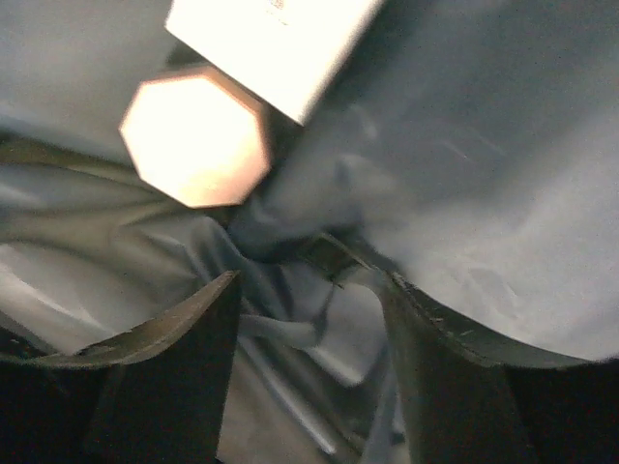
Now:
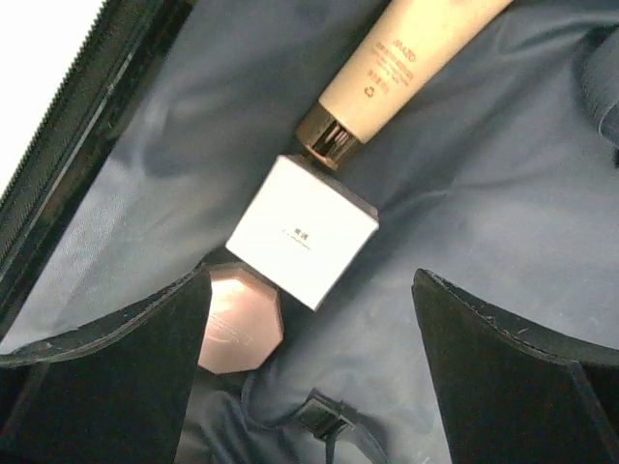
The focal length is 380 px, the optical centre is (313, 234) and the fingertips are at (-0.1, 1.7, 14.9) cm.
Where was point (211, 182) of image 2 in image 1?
out of view
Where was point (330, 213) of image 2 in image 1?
out of view
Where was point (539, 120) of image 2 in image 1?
out of view
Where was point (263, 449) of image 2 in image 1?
[257, 280]
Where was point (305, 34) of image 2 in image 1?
out of view
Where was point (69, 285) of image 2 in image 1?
out of view
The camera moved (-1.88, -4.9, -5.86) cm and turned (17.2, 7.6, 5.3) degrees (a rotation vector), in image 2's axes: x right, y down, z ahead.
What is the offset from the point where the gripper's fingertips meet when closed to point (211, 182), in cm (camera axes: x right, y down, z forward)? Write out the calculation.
Match in image 1: out of view, so can't triangulate
Depth by eye ≈ 18.1 cm
Right of the camera = (x − centre x) × depth / focal length = (211 − 313) × 18.1 / 380 = -4.9 cm
Down from the camera = (y − centre y) × depth / focal length = (182 − 234) × 18.1 / 380 = -2.5 cm
Offset = (right, down, depth) − fingertips = (-4.9, -2.5, 18.1) − (-0.1, 1.7, 14.9) = (-4.8, -4.2, 3.2) cm
Is that point where the fingertips would close? no
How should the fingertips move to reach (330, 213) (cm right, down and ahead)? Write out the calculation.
Match in image 1: out of view, so can't triangulate
Depth by eye ≈ 18.2 cm
Right of the camera = (x − centre x) × depth / focal length = (330 − 313) × 18.2 / 380 = 0.8 cm
Down from the camera = (y − centre y) × depth / focal length = (213 − 234) × 18.2 / 380 = -1.0 cm
Offset = (right, down, depth) − fingertips = (0.8, -1.0, 18.2) − (-0.1, 1.7, 14.9) = (0.9, -2.7, 3.3) cm
Is that point where the fingertips would close? no
